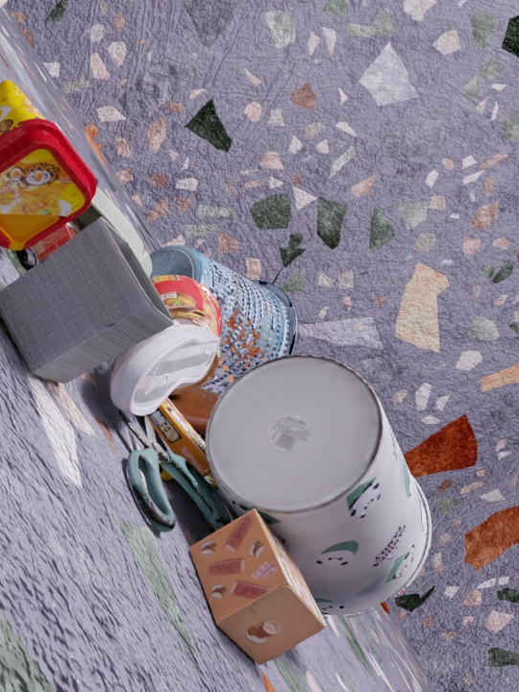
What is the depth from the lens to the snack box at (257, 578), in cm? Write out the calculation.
Edges: (217, 529), (289, 650)
True span across the view ≈ 13.3 cm
Span in the image = √((289 - 217)² + (650 - 529)²) = 141 px
Focal length ≈ 880 px
Depth = focal length · true span / span in the image = 880 · 13.3 / 141 = 83.0 cm
